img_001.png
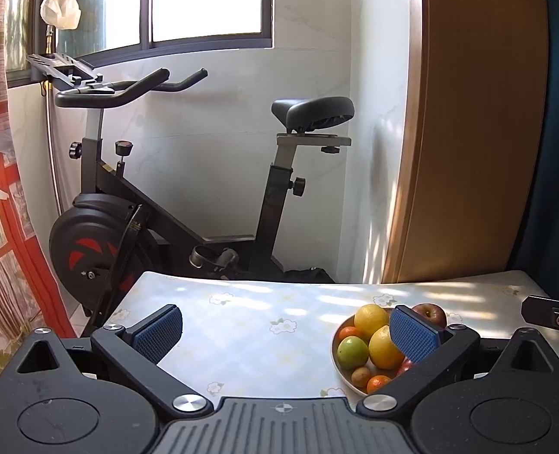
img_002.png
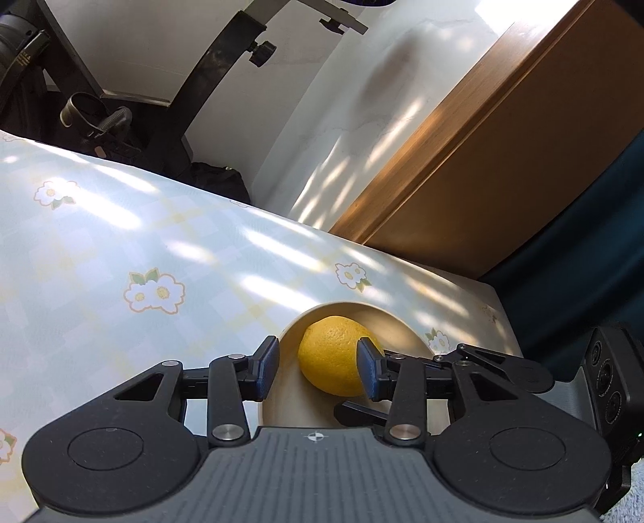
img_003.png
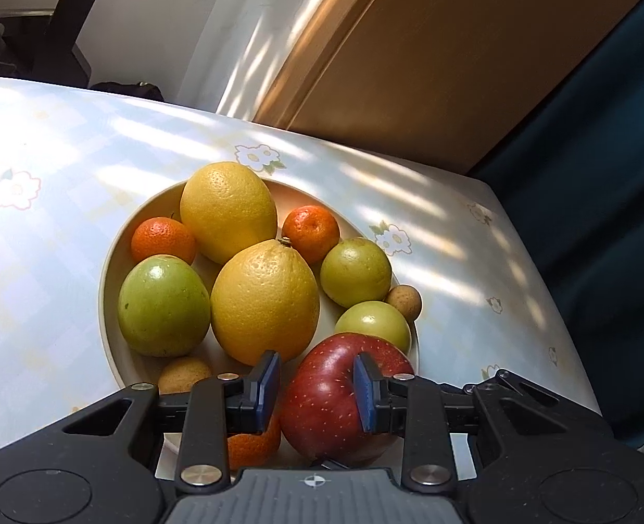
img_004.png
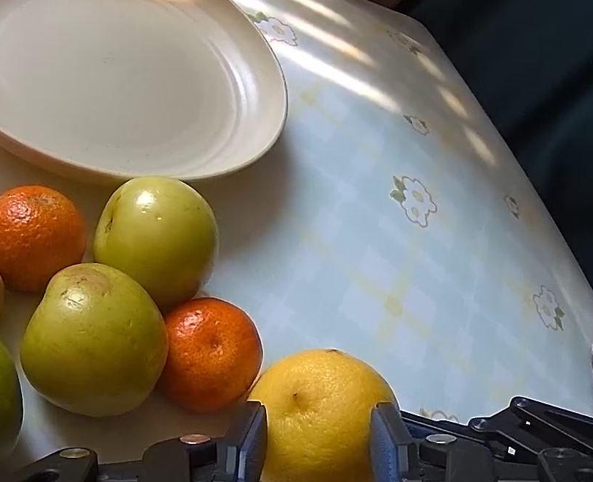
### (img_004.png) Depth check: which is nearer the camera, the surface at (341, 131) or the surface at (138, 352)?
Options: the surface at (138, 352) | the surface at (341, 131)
the surface at (138, 352)

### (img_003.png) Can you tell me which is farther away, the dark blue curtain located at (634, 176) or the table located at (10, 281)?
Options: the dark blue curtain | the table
the dark blue curtain

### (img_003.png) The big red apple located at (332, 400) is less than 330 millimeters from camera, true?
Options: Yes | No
Yes

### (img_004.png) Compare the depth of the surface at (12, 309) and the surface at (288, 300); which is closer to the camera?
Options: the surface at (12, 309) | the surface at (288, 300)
the surface at (12, 309)

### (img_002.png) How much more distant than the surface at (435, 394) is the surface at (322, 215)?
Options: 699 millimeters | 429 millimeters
429 millimeters

